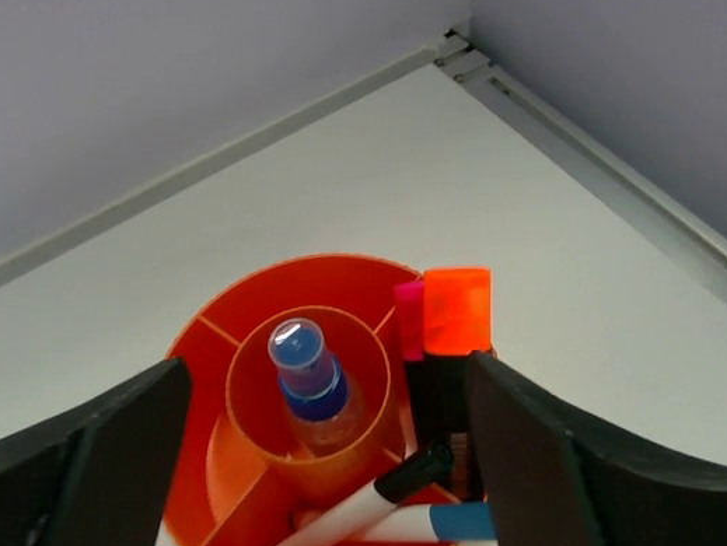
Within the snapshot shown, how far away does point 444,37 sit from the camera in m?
0.527

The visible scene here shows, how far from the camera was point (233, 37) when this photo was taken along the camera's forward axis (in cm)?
41.4

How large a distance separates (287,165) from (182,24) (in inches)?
4.81

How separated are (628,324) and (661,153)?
0.155m

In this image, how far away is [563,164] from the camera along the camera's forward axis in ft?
1.397

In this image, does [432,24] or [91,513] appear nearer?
[91,513]

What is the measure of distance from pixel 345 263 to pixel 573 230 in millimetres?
187

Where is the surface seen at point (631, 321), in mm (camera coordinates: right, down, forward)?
(158, 29, 329)

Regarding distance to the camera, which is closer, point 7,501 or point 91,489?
point 7,501

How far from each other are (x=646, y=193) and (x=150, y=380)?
0.381 metres

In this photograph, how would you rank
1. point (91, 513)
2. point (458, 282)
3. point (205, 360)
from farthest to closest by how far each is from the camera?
point (205, 360) > point (458, 282) > point (91, 513)

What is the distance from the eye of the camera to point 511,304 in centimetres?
34.5

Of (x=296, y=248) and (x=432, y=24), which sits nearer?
(x=296, y=248)

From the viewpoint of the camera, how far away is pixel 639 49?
1.269ft

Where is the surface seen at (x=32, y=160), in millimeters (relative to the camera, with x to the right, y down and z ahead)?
(-237, -81, 390)

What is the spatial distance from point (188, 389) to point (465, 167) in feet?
1.025

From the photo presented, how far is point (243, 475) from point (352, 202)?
0.216 meters

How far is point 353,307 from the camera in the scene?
270mm

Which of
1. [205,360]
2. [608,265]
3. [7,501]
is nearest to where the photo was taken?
[7,501]

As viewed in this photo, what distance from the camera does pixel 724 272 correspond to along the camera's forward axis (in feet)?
1.152

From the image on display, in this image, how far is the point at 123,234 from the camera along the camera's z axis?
41.5 centimetres

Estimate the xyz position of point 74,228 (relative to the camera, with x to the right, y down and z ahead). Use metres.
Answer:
(-0.229, -0.035, 0.432)

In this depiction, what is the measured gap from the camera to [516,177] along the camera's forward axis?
15.91 inches
